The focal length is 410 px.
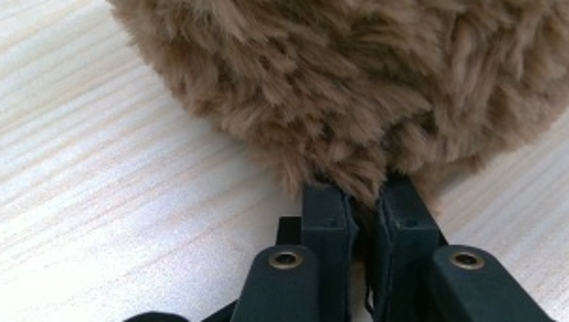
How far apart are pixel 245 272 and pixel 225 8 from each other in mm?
67

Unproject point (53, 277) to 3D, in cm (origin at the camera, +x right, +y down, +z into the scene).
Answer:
(-6.1, 3.1, 11.2)

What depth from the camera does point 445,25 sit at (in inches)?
2.82

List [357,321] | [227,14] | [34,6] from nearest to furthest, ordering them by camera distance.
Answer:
[227,14] → [357,321] → [34,6]

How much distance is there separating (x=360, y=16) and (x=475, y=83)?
0.027 meters

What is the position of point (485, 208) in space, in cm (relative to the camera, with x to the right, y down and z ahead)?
(5.9, 1.4, 11.5)

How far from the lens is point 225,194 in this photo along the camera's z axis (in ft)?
0.403

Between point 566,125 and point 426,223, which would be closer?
point 426,223

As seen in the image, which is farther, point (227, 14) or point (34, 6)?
point (34, 6)

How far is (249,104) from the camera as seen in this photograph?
0.277 feet

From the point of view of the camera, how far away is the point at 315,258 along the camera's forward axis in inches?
2.72

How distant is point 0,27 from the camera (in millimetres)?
171

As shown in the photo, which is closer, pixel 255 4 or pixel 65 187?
pixel 255 4

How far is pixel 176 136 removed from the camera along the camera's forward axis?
13.6 cm

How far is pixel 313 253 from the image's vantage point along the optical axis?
0.232 ft

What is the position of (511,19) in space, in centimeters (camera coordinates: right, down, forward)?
(4.1, -2.5, 7.1)

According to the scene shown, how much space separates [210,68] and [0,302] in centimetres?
8.4

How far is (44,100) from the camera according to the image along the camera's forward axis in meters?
0.148

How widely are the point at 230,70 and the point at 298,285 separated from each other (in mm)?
44

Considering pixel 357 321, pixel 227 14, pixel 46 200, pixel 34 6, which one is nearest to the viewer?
pixel 227 14

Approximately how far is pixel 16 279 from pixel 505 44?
130mm

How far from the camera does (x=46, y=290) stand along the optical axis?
11.0 centimetres

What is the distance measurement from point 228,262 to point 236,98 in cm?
4.8
